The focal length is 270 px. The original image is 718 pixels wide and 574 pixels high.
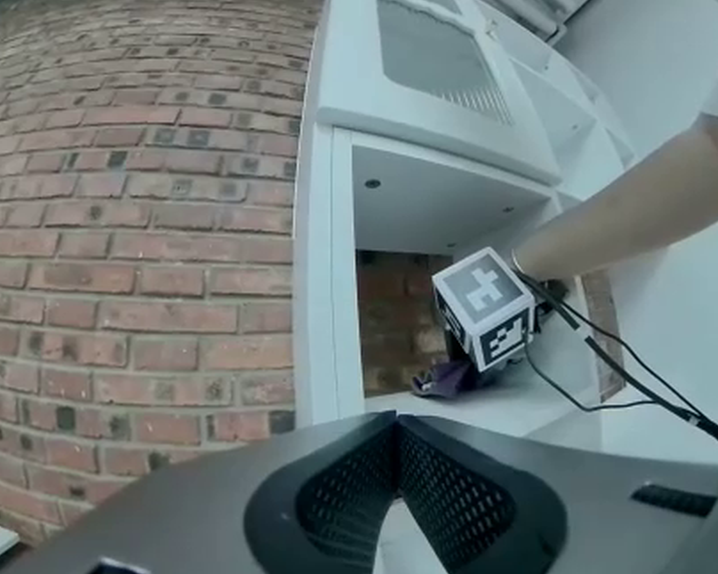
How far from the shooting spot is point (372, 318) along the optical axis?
19.78 inches

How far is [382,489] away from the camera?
91 mm

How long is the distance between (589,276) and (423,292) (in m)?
0.72

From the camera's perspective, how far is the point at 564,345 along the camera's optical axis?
259mm

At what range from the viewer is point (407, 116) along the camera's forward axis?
0.681 ft

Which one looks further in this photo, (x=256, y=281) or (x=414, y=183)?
(x=256, y=281)

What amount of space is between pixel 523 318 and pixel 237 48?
35.00 inches

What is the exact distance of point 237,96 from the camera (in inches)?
20.64

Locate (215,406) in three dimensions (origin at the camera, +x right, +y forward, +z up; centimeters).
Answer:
(-23.0, 39.5, -18.8)

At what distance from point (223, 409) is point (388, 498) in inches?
15.49

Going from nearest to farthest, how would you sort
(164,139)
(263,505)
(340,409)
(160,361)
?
(263,505), (340,409), (160,361), (164,139)

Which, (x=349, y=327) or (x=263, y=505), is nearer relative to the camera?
(x=263, y=505)

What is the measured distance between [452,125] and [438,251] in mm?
258

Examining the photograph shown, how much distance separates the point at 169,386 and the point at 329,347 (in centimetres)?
38.0

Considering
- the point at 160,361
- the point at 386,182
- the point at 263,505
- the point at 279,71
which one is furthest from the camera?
the point at 279,71

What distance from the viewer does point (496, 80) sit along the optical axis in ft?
0.95

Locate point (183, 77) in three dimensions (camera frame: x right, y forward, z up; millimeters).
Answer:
(-437, 495, 488)

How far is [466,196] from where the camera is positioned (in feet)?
0.91

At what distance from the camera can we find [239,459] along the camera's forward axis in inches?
2.86

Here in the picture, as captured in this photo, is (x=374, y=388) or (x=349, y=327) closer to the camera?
(x=349, y=327)

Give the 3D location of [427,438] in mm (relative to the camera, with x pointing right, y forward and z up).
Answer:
(22, 83, -52)

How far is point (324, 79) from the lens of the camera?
0.19 meters

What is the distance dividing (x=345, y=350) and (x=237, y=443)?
14.31 inches
